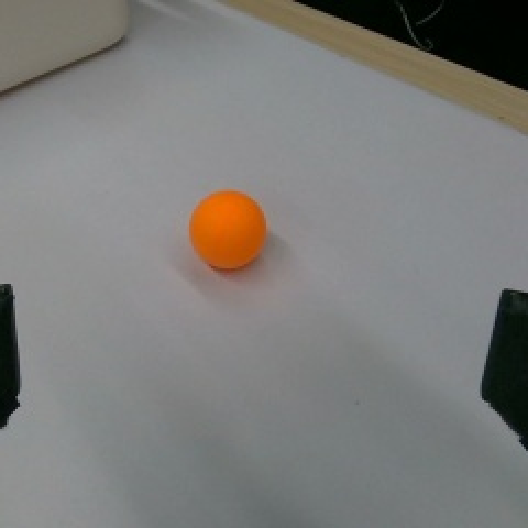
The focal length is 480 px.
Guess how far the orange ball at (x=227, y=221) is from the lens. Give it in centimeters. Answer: 23.1 centimeters
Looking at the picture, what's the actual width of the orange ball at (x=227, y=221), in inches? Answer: 1.5 inches
